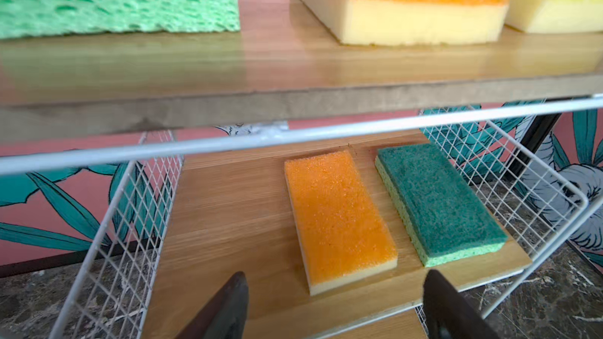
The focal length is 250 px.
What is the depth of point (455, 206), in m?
0.221
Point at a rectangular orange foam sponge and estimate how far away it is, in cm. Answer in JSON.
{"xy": [344, 236], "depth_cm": 19.7}
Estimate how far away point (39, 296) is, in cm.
38.9
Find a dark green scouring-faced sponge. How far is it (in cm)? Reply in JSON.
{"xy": [452, 229], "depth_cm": 20.4}
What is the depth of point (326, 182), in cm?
23.8
